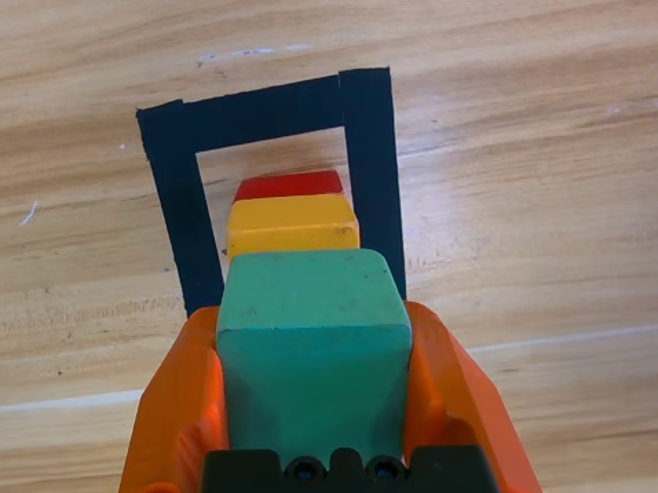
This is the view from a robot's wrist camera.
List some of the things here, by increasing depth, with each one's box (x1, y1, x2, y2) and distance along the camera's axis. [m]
1. yellow block: [227, 194, 359, 259]; 0.152 m
2. red block: [234, 169, 343, 201]; 0.212 m
3. black tape square: [136, 69, 406, 315]; 0.216 m

